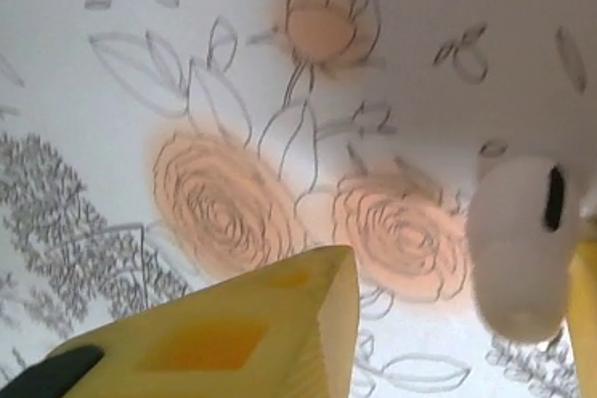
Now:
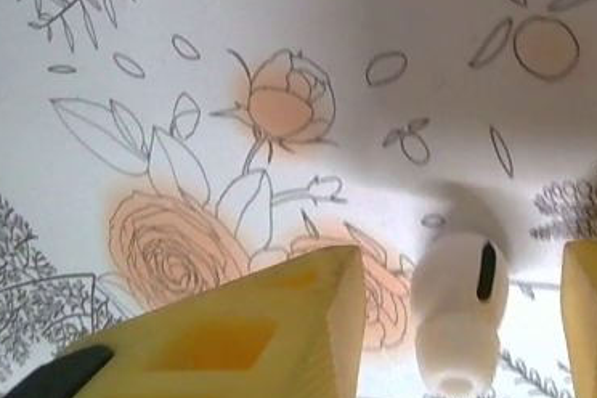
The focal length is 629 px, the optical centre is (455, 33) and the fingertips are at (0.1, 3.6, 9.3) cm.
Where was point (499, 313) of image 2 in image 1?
[570, 249]
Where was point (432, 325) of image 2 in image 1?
[494, 269]
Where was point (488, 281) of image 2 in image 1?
[556, 215]
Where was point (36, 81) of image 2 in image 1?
[74, 19]
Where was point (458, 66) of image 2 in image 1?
out of view
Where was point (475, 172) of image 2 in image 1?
[541, 87]
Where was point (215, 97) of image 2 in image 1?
[252, 20]
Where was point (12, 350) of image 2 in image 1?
[71, 307]
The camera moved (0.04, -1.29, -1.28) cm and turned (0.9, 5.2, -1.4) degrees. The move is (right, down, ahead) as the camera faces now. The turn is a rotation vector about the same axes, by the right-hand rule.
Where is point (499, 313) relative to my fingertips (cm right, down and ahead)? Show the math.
In image 1: (570, 249)
Lens distortion: small
Corrected for the turn = (570, 249) rotated by (-0.9, -5.2, 1.4) degrees = (507, 259)
Shift in y = 259 - 313 = -54 px
Pixels from centre = 259 - 33 = 226 px
Depth = (focal length · move down - pixels from centre · move ahead) / shift = (629 · (-1.29) - 226 · (-1.28)) / (-54) = (-811.41 - (-289.28)) / (-54) = -522.13 / (-54) = 9.7 cm
Right of the camera = (x - centre x) · depth / focal length = (499 - 455) · 9.7 / 629 = 0.7 cm
Down from the camera = (y - centre y) · depth / focal length = (313 - 33) · 9.7 / 629 = 4.3 cm
From the fingertips = (right, down, depth) - fingertips = (0.7, 4.3, 9.7) - (0.1, 3.6, 9.3) = (0.6, 0.7, 0.4) cm
Between the fingers? yes
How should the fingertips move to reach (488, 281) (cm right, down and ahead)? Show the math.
In image 1: (556, 215)
Lens distortion: small
Corrected for the turn = (556, 215) rotated by (-0.9, -5.2, 1.4) degrees = (494, 226)
Shift in y = 226 - 281 = -55 px
Pixels from centre = 226 - 33 = 193 px
Depth = (focal length · move down - pixels from centre · move ahead) / shift = (629 · (-1.29) - 193 · (-1.28)) / (-55) = (-811.41 - (-247.04)) / (-55) = -564.37 / (-55) = 10.3 cm
Right of the camera = (x - centre x) · depth / focal length = (488 - 455) · 10.3 / 629 = 0.5 cm
Down from the camera = (y - centre y) · depth / focal length = (281 - 33) · 10.3 / 629 = 4.1 cm
From the fingertips = (right, down, depth) - fingertips = (0.5, 4.1, 10.3) - (0.1, 3.6, 9.3) = (0.4, 0.5, 1.0) cm
Between the fingers? maybe
